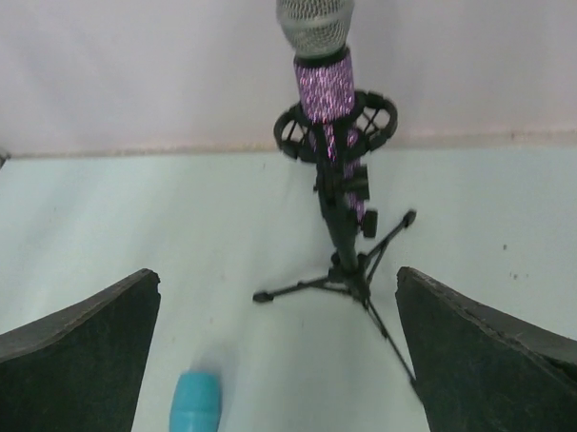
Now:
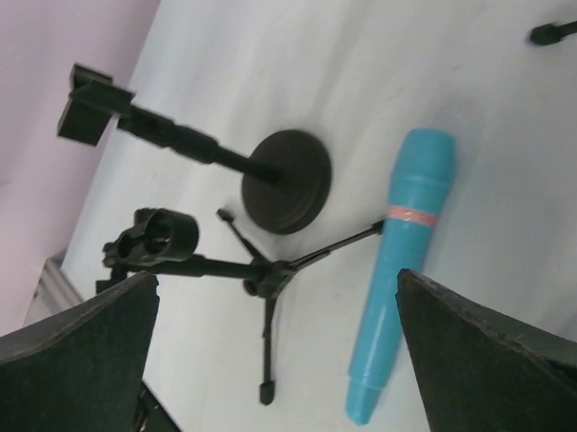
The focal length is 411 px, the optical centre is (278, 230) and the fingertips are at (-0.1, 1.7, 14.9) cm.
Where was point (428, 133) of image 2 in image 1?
[195, 376]
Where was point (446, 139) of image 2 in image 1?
[208, 379]
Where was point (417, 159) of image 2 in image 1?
[189, 398]
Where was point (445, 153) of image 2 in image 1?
[209, 390]
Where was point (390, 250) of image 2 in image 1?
out of view
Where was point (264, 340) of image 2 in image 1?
out of view
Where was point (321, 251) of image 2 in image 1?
out of view
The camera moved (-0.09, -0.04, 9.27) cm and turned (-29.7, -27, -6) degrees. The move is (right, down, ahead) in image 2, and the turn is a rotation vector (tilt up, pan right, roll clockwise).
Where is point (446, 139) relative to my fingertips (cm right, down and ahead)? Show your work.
Same point in image 1: (208, 379)
Lens distortion: small
Corrected for the turn = (208, 379) rotated by (29.7, 27, 6) degrees = (406, 159)
Disparity in x = 406 - 446 = -40 px
Pixels from centre = 406 - 278 = 128 px
Depth = (focal length * move right - pixels from centre * move ahead) / disparity = (411 * (-0.09) - 128 * 9.27) / (-40) = (-36.99 - 1186.56) / (-40) = -1223.55 / (-40) = 30.6 cm
Right of the camera = (x - centre x) * depth / focal length = (446 - 278) * 30.6 / 411 = 12.5 cm
Down from the camera = (y - centre y) * depth / focal length = (139 - 230) * 30.6 / 411 = -6.8 cm
Offset = (right, down, depth) - fingertips = (12.5, -6.8, 30.6) - (-0.1, 1.7, 14.9) = (12.6, -8.5, 15.7) cm
Is that point where the fingertips would close? no
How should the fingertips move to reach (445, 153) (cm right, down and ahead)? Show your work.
Same point in image 1: (209, 390)
Lens distortion: small
Corrected for the turn = (209, 390) rotated by (29.7, 27, 6) degrees = (405, 170)
Disparity in x = 405 - 445 = -40 px
Pixels from centre = 405 - 278 = 127 px
Depth = (focal length * move right - pixels from centre * move ahead) / disparity = (411 * (-0.09) - 127 * 9.27) / (-40) = (-36.99 - 1177.29) / (-40) = -1214.28 / (-40) = 30.4 cm
Right of the camera = (x - centre x) * depth / focal length = (445 - 278) * 30.4 / 411 = 12.4 cm
Down from the camera = (y - centre y) * depth / focal length = (153 - 230) * 30.4 / 411 = -5.7 cm
Offset = (right, down, depth) - fingertips = (12.4, -5.7, 30.4) - (-0.1, 1.7, 14.9) = (12.5, -7.4, 15.5) cm
Is that point where the fingertips would close? no
